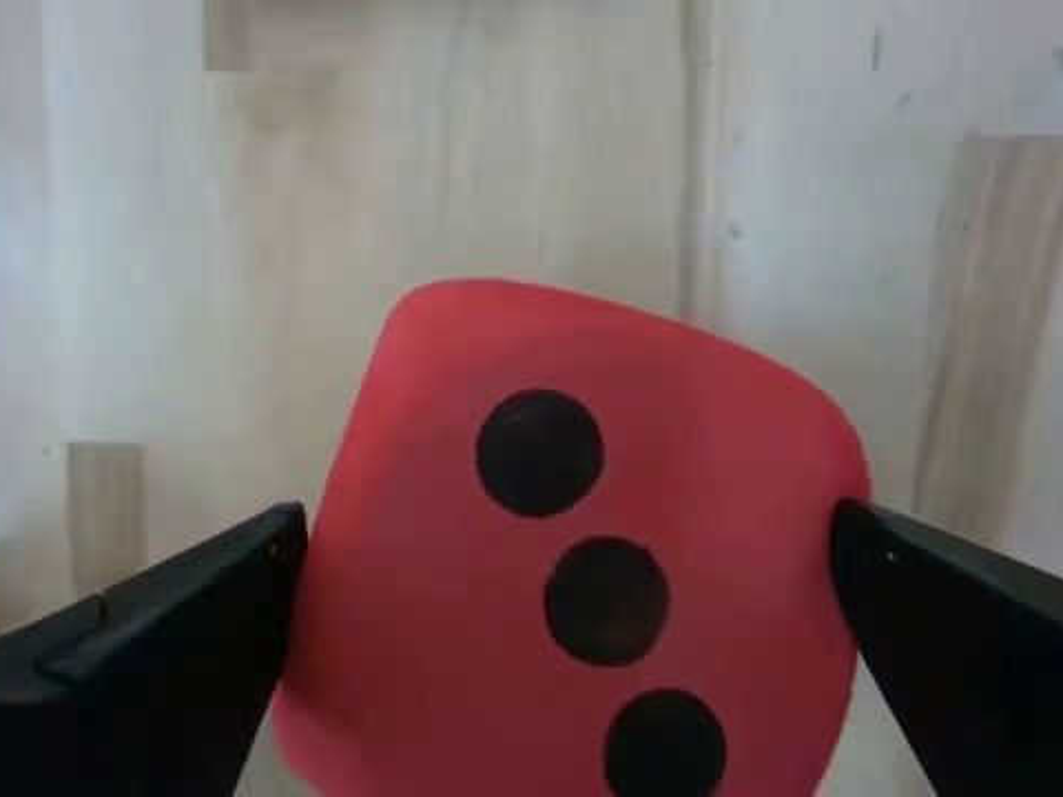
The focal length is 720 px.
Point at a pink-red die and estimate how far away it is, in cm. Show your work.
Position in the image: (570, 632)
Edge pixels: (316, 531), (826, 570)
Apparent size = sqrt((826 - 316)^2 + (570 - 531)^2) = 511 px
True size ≈ 7.4 cm
Distance = focal length * true size / apparent size = 720 * 7.4 / 511 = 10.4 cm
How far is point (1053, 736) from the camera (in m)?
0.069
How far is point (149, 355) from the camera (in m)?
0.175
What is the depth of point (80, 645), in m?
0.063
